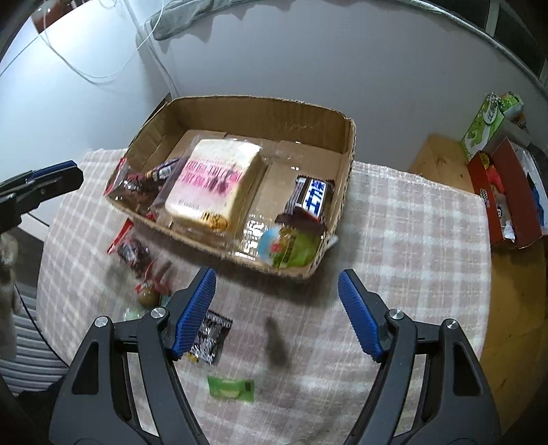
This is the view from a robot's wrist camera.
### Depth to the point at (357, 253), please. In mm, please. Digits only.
193

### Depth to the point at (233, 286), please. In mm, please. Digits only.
196

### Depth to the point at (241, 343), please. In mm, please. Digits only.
171

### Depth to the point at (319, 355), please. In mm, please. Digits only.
158

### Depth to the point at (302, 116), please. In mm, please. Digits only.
215

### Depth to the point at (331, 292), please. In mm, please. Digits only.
182

